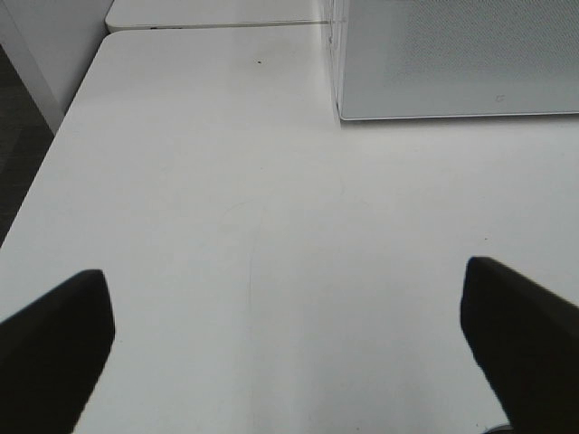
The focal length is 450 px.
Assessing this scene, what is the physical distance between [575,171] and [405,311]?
0.260m

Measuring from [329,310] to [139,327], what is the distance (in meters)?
0.166

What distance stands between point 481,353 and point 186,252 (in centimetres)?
35.7

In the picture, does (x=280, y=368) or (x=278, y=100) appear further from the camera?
(x=278, y=100)

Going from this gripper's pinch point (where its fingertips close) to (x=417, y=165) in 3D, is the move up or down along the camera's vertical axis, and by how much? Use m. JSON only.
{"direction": "up", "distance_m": 0.066}

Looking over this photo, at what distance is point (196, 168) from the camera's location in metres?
0.510

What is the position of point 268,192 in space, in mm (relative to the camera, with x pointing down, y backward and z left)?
(-5, -484, 21)

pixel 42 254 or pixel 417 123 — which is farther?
pixel 417 123

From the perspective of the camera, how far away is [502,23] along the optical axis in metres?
0.435

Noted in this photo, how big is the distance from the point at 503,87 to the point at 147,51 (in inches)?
19.17

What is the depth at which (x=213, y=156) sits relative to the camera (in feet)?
1.713

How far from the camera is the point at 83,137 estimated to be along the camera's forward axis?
552 mm

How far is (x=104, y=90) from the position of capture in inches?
24.05

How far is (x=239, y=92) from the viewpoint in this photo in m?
0.597

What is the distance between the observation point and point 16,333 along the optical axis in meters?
0.086

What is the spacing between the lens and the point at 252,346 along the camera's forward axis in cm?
37.6

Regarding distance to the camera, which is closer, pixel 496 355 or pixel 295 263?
pixel 496 355

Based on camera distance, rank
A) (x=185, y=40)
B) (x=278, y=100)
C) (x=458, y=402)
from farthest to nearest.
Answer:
(x=185, y=40) → (x=278, y=100) → (x=458, y=402)

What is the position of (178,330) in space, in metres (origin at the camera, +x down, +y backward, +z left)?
(0.115, -0.388, 0.094)

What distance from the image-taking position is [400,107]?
514 mm

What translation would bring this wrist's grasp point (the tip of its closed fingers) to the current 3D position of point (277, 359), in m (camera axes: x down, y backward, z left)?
(0.102, -0.248, 0.009)

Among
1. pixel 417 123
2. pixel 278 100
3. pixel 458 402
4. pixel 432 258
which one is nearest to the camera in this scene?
pixel 458 402

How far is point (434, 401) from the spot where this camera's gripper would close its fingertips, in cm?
27.9

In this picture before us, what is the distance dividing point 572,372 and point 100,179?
0.501 metres

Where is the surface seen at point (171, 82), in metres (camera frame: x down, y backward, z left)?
(-0.157, -0.617, 0.160)

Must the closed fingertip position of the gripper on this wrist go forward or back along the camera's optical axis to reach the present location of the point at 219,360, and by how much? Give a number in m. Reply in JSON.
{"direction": "forward", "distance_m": 0.249}

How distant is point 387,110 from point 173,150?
256mm
